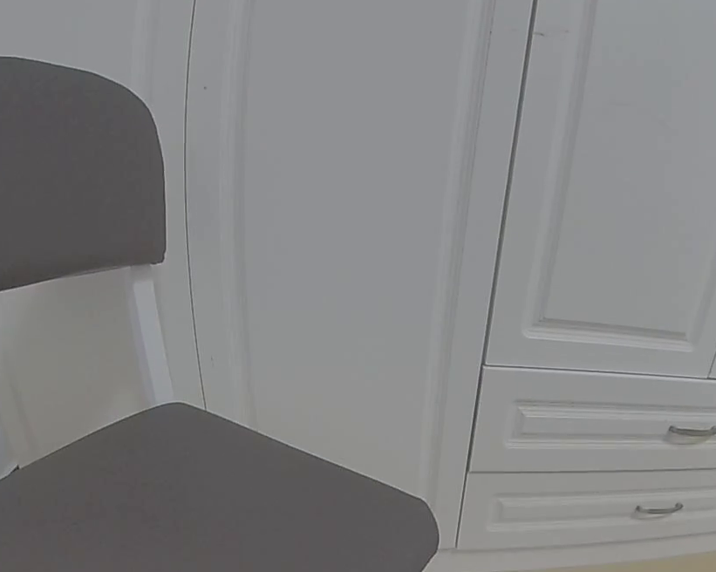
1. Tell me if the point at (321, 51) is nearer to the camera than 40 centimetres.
no
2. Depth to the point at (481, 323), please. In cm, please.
59.8 centimetres
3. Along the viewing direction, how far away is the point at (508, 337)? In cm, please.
60.0 centimetres
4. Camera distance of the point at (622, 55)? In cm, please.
50.5 centimetres
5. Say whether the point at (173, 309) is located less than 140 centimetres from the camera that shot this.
yes
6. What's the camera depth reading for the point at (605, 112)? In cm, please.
52.4 centimetres
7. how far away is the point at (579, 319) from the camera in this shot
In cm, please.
58.8 centimetres
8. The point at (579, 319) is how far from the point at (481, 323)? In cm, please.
14.3 centimetres
